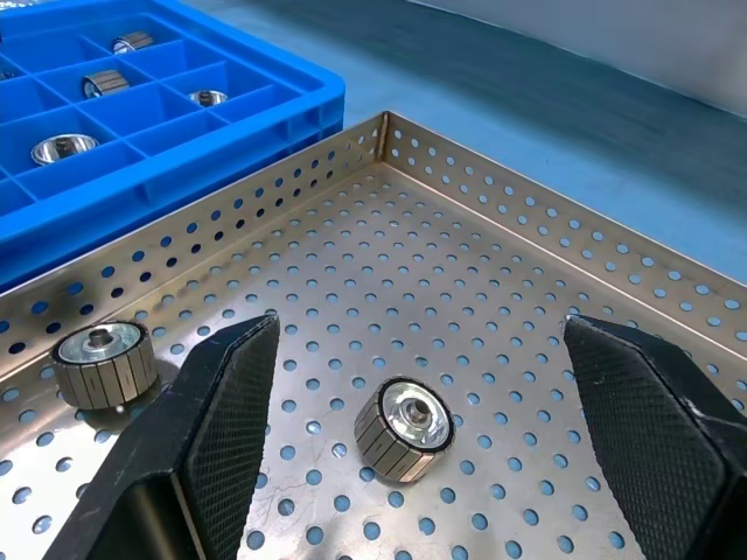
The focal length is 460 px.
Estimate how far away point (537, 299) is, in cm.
26.3
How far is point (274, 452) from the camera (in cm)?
18.9
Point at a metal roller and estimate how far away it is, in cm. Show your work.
Pixel: (405, 432)
Edges: (368, 464), (437, 395)
Span in the image = √((437 - 368)² + (464 - 395)²) = 98 px
Actual span ≈ 3.9 cm
Depth = focal length · actual span / span in the image = 460 · 3.9 / 98 = 18.3 cm
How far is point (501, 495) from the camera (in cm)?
18.7
